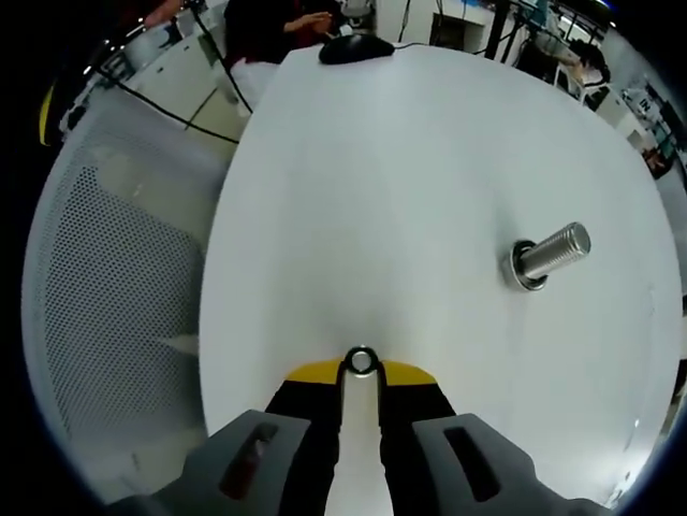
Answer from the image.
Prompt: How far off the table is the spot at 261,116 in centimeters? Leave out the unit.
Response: 0.0

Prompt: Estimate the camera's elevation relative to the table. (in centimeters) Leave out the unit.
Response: 13.2

